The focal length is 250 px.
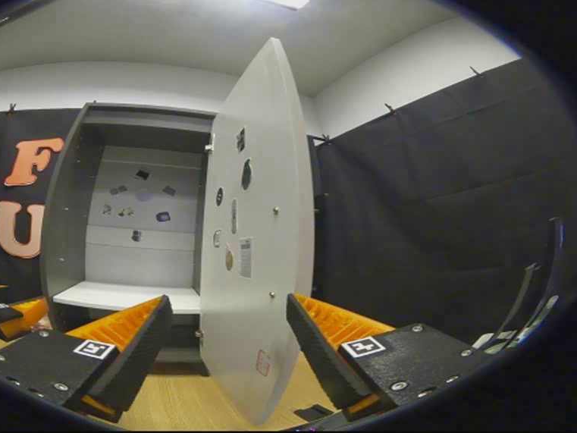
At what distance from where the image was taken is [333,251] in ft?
4.016

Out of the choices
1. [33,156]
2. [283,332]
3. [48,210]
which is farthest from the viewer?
[33,156]

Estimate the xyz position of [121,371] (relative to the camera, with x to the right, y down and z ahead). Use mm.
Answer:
(-53, 66, 53)

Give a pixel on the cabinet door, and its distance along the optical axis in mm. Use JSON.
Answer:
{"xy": [256, 245], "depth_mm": 246}

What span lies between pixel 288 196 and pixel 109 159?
32.68 inches

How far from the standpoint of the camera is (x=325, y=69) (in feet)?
7.195

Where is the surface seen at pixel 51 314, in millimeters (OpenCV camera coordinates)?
(-547, 296, 322)

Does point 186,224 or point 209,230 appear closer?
point 209,230

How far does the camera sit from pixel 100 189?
653mm

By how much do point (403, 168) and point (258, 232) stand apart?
3.196 feet

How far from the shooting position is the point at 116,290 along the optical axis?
581 mm

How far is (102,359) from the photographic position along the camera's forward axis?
51 millimetres

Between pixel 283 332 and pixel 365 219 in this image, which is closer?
pixel 283 332

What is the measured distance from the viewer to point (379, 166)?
1105 mm

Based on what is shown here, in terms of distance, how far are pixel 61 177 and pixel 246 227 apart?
481 mm

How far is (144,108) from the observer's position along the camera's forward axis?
20.43 inches

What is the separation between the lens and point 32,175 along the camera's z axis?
0.591m

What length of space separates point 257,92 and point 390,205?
89.7 cm
